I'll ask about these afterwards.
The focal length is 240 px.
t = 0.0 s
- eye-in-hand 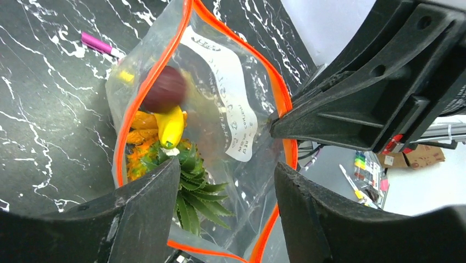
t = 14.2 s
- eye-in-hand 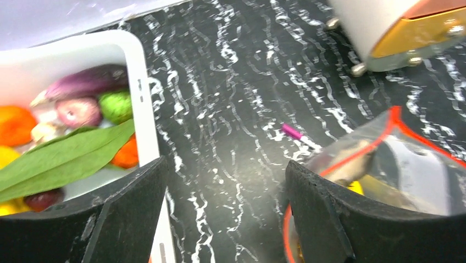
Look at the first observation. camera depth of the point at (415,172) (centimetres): 259.0
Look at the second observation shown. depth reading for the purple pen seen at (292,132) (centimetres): 44.0
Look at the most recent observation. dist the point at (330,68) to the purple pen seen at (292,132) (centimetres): 17.7
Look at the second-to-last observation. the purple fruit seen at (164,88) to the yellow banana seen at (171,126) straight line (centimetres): 4.2
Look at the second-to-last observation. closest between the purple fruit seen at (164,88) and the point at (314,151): purple fruit seen at (164,88)
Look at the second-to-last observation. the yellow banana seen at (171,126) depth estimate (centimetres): 25.5
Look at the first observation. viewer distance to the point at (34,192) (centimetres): 28.0
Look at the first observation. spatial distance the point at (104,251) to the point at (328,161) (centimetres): 69.8
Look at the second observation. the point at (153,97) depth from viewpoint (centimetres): 46.9
